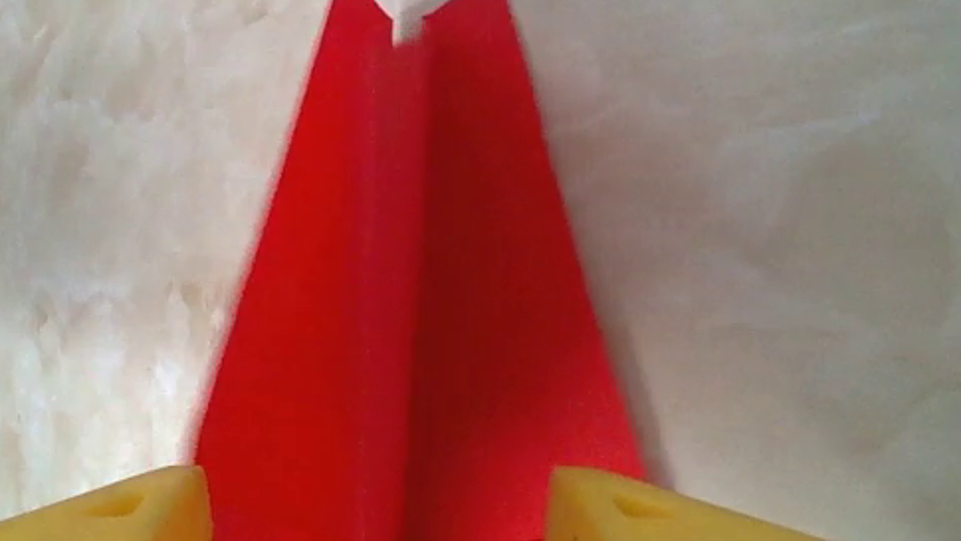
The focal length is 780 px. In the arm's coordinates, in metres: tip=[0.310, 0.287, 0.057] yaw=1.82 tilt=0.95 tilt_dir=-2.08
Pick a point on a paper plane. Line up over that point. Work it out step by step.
Paper plane: pixel (407, 325)
Going straight down, the gripper lands at: (579, 460)
Offset right in the image ≈ -0.035 m
Offset up in the image ≈ 0.021 m
Image right, in the arm's axes = (cos(yaw), sin(yaw)) = (cos(1.82), sin(1.82)) = (-0.247, 0.969)
Image up, in the arm's axes = (-sin(yaw), cos(yaw)) = (-0.969, -0.247)
Move = offset right · image right + offset up · image up = -0.035 · (-0.247, 0.969) + 0.021 · (-0.969, -0.247) = (-0.012, -0.039) m
Target = tip + move = (0.310, 0.287) + (-0.012, -0.039) = (0.298, 0.248) m
Length of the move = √((-0.012)² + (-0.039)²) = 0.041 m
Already lined up (within 0.02 m)? 0.041 ≥ 0.02, so no
